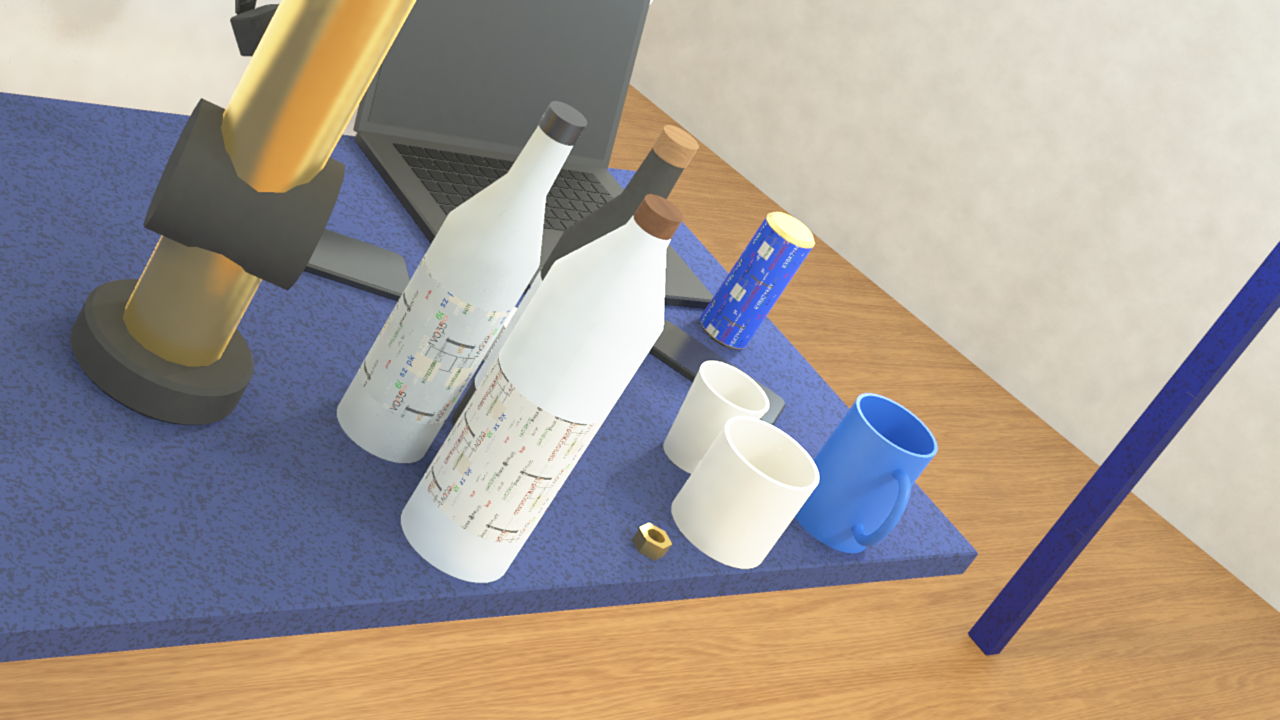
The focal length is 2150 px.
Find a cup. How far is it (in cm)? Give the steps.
Position in the image: (711, 411)
Edges: (667, 455), (746, 375)
Span in the image = √((746 - 667)² + (455 - 375)²) = 112 px
True span ≈ 9.8 cm
Depth = focal length · true span / span in the image = 2150 · 9.8 / 112 = 188.1 cm
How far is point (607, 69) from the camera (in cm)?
220.4
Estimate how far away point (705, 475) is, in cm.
174.7
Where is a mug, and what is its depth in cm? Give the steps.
Position in the image: (741, 496)
Edges: (700, 462), (788, 523)
Span in the image = √((788 - 700)² + (523 - 462)²) = 107 px
True span ≈ 8.7 cm
Depth = focal length · true span / span in the image = 2150 · 8.7 / 107 = 174.8 cm
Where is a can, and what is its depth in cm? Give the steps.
Position in the image: (757, 280)
Edges: (716, 341), (797, 220)
Span in the image = √((797 - 716)² + (341 - 220)²) = 146 px
True span ≈ 14.1 cm
Depth = focal length · true span / span in the image = 2150 · 14.1 / 146 = 207.6 cm
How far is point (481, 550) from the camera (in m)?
1.535
